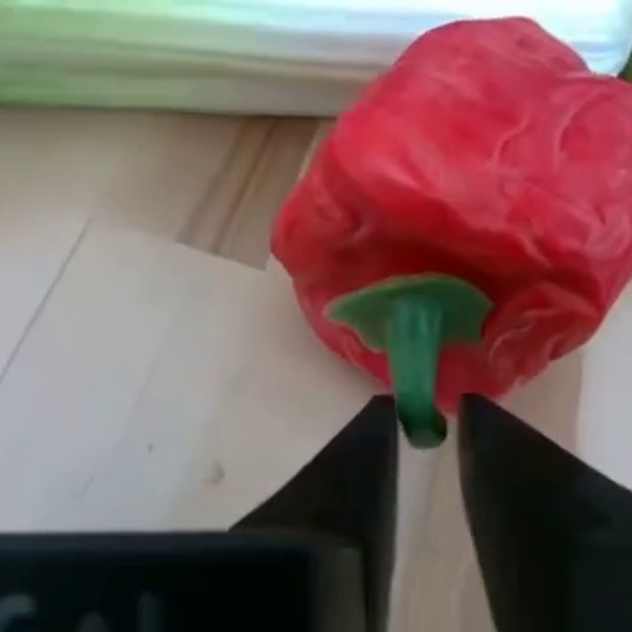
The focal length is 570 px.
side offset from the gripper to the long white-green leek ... 48 mm to the left
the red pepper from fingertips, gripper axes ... 8 mm to the right; 44 mm up; 6 mm back
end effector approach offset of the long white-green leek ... 49 mm
